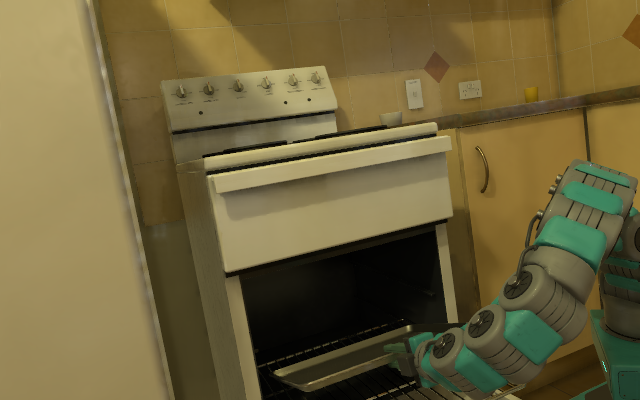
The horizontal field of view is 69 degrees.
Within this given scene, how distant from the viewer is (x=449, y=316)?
3.685ft

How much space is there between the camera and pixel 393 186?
100.6 centimetres

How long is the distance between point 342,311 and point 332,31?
1.018 metres

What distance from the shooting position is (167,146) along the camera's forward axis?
1535 millimetres

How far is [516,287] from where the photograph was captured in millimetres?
615

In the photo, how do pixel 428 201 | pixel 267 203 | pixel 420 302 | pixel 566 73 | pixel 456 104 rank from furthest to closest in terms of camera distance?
pixel 566 73 → pixel 456 104 → pixel 420 302 → pixel 428 201 → pixel 267 203

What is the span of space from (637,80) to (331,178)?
5.185 ft

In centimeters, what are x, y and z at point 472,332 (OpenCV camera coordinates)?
(20.7, 18.0, 63.2)

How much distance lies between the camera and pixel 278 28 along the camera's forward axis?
65.16 inches

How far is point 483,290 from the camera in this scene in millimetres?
1330

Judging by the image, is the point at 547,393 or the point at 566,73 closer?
the point at 547,393

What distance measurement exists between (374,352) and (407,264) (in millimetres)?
295

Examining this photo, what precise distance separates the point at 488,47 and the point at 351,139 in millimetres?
1329

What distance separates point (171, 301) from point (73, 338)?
3.205ft

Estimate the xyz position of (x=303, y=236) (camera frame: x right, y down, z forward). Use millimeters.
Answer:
(-33, 73, 934)

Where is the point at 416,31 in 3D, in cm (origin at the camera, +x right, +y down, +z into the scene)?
(38.8, -67.7, 186.7)

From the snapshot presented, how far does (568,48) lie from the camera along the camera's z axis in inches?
82.25

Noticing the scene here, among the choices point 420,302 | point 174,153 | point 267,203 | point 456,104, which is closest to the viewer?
point 267,203

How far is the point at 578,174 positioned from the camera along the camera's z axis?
2.330ft

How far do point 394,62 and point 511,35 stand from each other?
0.616 m

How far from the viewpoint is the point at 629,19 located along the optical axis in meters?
1.824

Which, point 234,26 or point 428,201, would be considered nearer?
point 428,201

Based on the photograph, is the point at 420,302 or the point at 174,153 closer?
the point at 420,302
